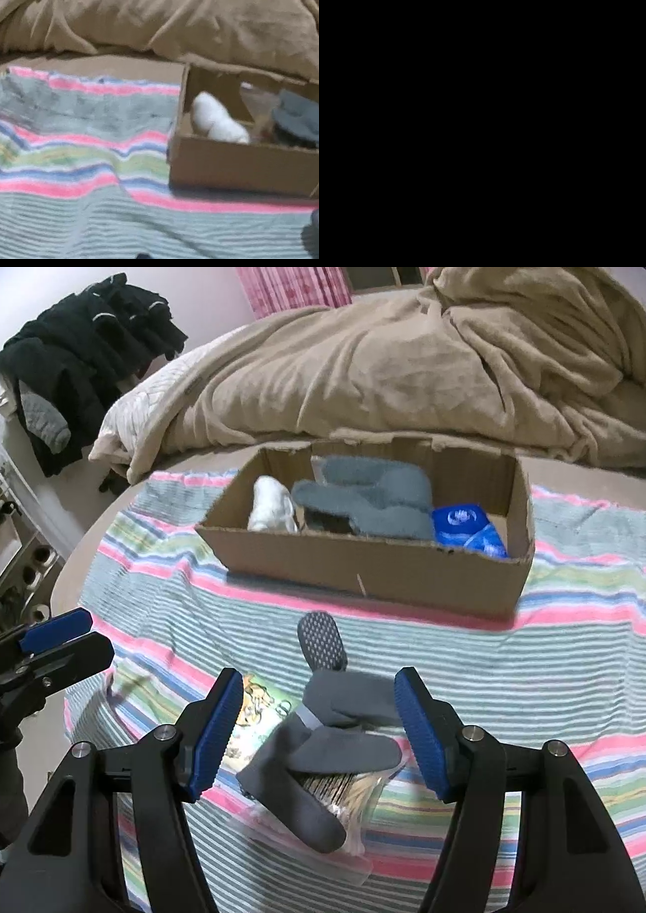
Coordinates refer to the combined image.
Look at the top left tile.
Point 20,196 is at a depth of 252 mm.
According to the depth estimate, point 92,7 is 469 mm from the camera.
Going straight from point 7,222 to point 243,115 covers 289 mm.
